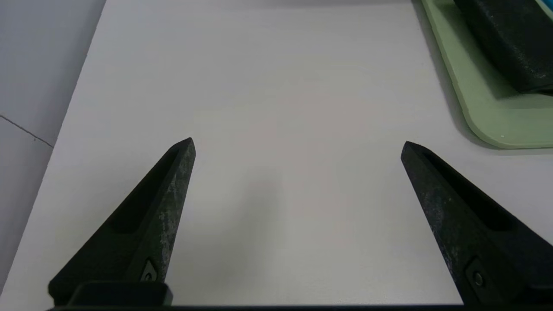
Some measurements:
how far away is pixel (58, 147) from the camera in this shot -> ~28.0 centimetres.
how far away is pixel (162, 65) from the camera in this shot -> ~32.2 centimetres.
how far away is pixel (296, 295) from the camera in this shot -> ~22.1 centimetres.
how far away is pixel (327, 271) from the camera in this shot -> ~22.8 centimetres.
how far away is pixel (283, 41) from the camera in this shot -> ~33.4 centimetres.
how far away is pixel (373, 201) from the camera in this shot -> ~25.0 centimetres.
